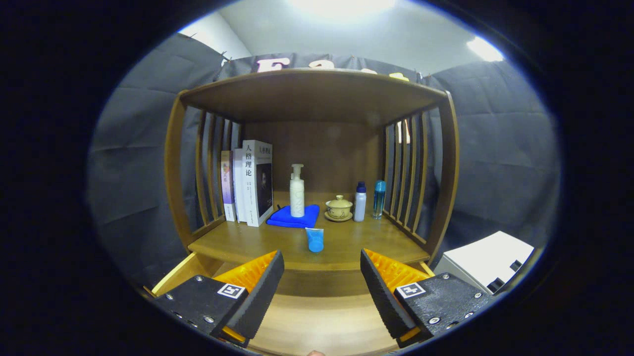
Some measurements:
Question: The spot at pixel (374, 116) or the spot at pixel (252, 241), farther from camera?
Options: the spot at pixel (374, 116) | the spot at pixel (252, 241)
Answer: the spot at pixel (374, 116)

Question: If I'm looking through this camera, how far away is the spot at pixel (407, 157)?
Options: 9.8 in | 15.8 in
Answer: 15.8 in

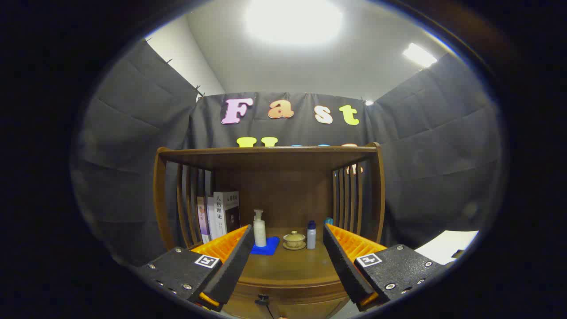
Question: The spot at pixel (326, 191) or the spot at pixel (211, 120), farther from camera?
Options: the spot at pixel (211, 120) | the spot at pixel (326, 191)
Answer: the spot at pixel (211, 120)

Question: If I'm looking through this camera, how far away is the spot at pixel (202, 141)?
Options: 73.0 in | 21.1 in | 11.3 in | 39.2 in
Answer: 39.2 in

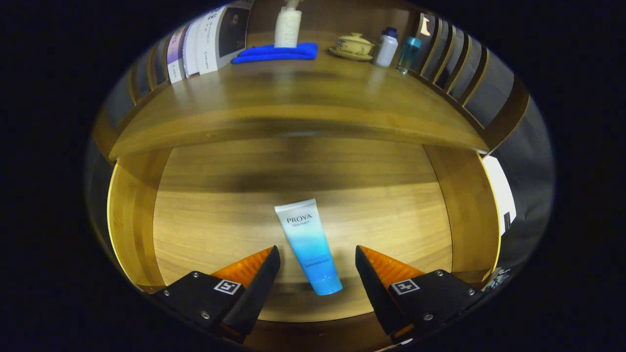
Question: The spot at pixel (395, 197) or the spot at pixel (338, 92), farther from camera?
Options: the spot at pixel (338, 92) | the spot at pixel (395, 197)
Answer: the spot at pixel (395, 197)

Question: If I'm looking through this camera, how far away is the spot at pixel (444, 118)?
Options: 3.0 in | 5.5 in
Answer: 5.5 in

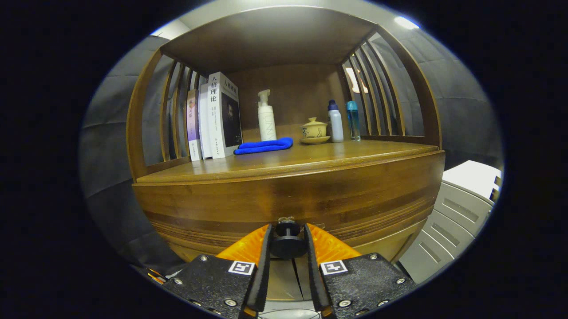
Question: The spot at pixel (308, 218) or the spot at pixel (293, 134), farther from camera?
Options: the spot at pixel (308, 218) | the spot at pixel (293, 134)
Answer: the spot at pixel (293, 134)

Question: If I'm looking through this camera, how far away is the spot at pixel (212, 249)?
Options: 11.9 in | 6.0 in | 3.1 in | 1.5 in
Answer: 6.0 in

